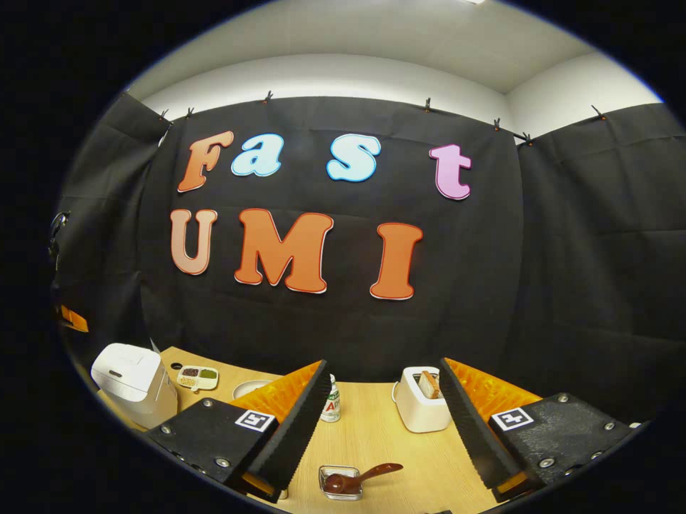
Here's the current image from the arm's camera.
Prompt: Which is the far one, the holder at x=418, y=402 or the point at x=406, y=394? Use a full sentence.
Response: Measured from the camera, the farther of the holder at x=418, y=402 and the point at x=406, y=394 is the point at x=406, y=394.

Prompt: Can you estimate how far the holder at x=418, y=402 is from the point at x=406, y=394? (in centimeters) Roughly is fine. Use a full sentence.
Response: distance from the point at x=406, y=394 to the holder at x=418, y=402 is roughly 9 cm

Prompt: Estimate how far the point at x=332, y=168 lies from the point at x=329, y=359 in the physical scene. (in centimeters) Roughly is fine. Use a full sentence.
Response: The straight-line distance between the point at x=329, y=359 and the point at x=332, y=168 is 82 cm.

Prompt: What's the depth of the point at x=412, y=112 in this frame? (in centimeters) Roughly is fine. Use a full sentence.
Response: In this image, the depth of the point at x=412, y=112 is roughly 80 cm.

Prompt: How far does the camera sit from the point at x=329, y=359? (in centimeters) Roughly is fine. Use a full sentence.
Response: Seen from the camera, the point at x=329, y=359 lies at a depth of 81 cm.

